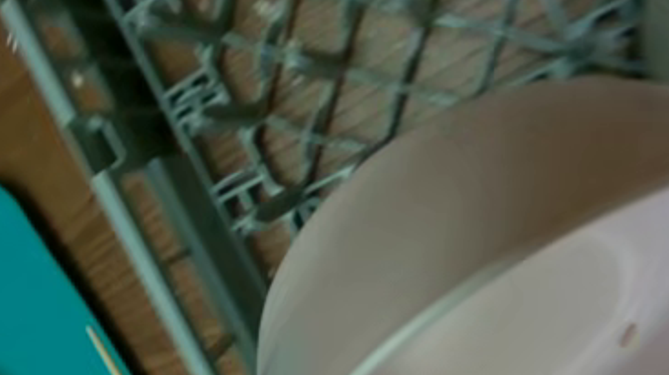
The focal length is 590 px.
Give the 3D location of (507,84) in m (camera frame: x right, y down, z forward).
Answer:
(0.083, -0.050, 0.308)

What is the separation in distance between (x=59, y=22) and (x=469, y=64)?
0.212 m

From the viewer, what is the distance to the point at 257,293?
35.4cm

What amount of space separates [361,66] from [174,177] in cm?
12.0

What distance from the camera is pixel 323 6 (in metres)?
0.330

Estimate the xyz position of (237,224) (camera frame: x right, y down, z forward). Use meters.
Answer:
(-0.060, 0.023, 0.357)

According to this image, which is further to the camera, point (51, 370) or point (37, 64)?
point (51, 370)

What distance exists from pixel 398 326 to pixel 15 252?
425 mm

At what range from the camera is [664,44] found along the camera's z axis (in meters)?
0.240

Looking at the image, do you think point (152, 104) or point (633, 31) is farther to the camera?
point (152, 104)

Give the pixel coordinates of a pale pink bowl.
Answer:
[535, 312]

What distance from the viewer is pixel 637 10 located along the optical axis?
0.283 meters

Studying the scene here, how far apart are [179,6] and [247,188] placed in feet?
0.375

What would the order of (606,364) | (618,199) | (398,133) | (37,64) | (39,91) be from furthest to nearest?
(39,91), (398,133), (37,64), (606,364), (618,199)

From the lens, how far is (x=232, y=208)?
36.0 cm

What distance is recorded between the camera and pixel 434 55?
1.044ft

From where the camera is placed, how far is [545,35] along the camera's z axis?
0.300 metres

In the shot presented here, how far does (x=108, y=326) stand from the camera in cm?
40.7
